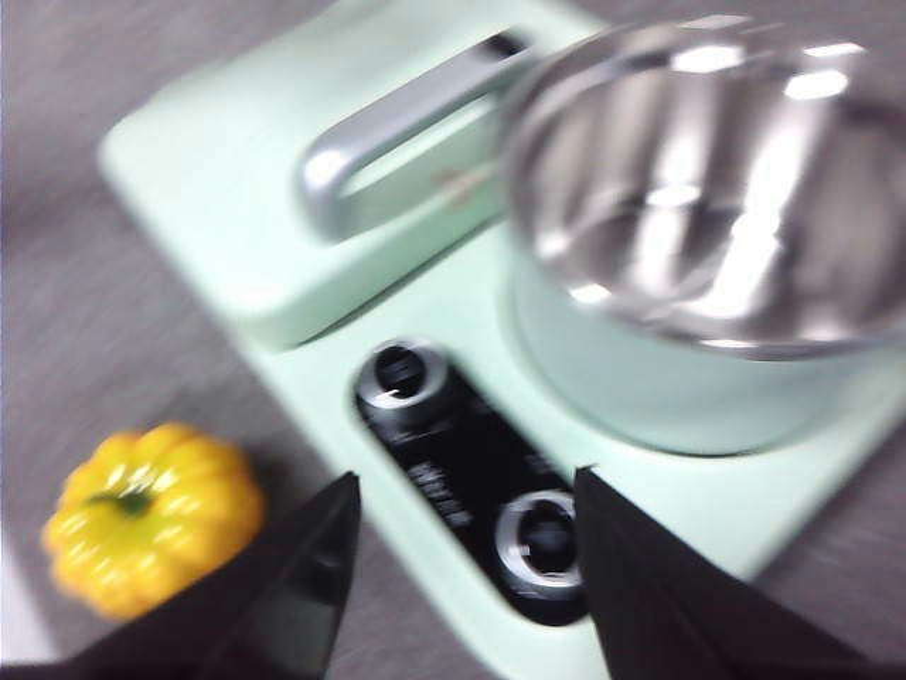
the yellow pumpkin left or right of hand:
left
wrist-cam vertical offset from the gripper's centerline to the yellow pumpkin:
85 mm down
the yellow pumpkin forward separation from the gripper tips along the approach axis:
116 mm
